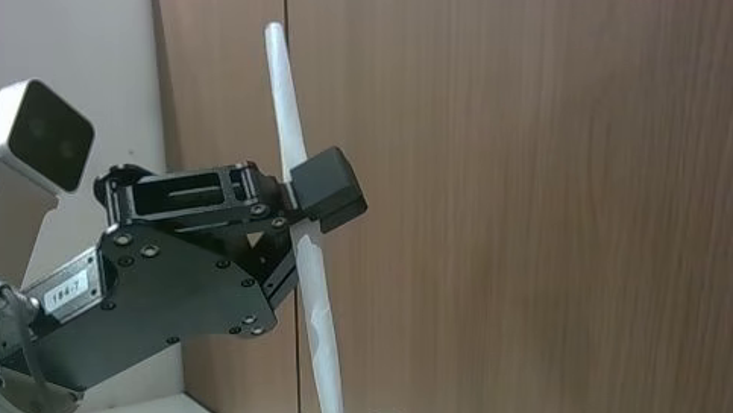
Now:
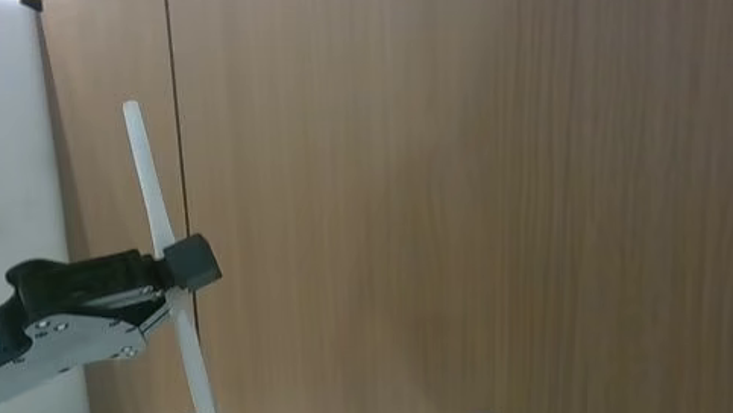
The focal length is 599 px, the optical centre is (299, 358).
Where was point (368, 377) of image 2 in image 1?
[487, 358]
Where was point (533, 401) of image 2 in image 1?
[707, 407]
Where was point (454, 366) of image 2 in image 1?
[600, 354]
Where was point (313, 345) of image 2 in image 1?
[424, 317]
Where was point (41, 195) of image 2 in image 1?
[144, 144]
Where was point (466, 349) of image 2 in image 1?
[619, 335]
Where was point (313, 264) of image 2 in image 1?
[431, 224]
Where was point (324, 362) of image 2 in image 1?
[435, 337]
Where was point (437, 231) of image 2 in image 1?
[594, 187]
